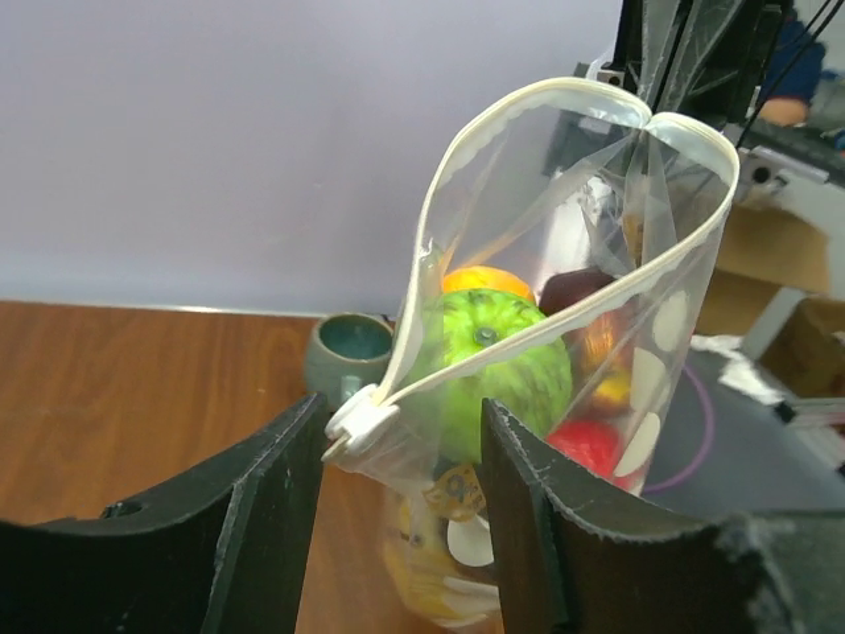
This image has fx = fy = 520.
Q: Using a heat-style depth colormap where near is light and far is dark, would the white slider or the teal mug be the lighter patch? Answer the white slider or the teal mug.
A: the white slider
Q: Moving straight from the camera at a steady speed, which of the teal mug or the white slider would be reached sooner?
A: the white slider
